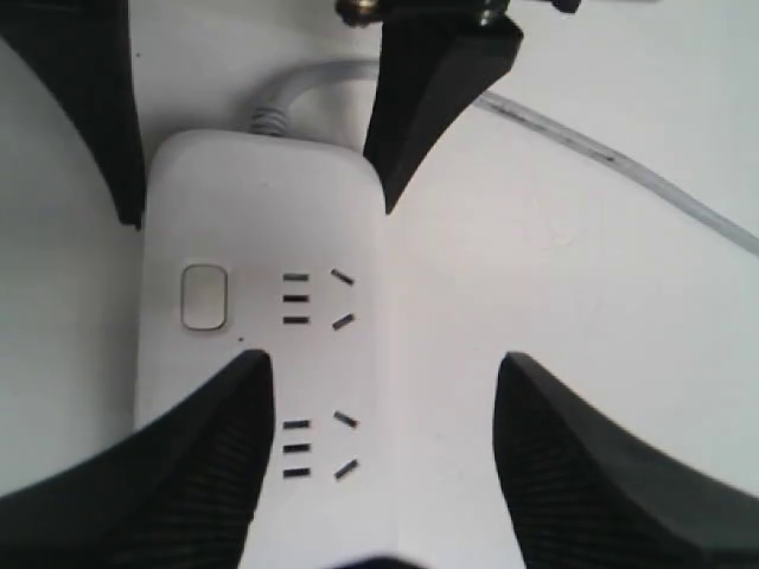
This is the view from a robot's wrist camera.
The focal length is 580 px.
The switch sits toward which compass direction, east or west, if this photo was taken with the camera level and looking north?
A) east B) west
B
To look directly at the power strip, should a person sharing the camera's viewpoint turn left or right?
A) left B) right
A
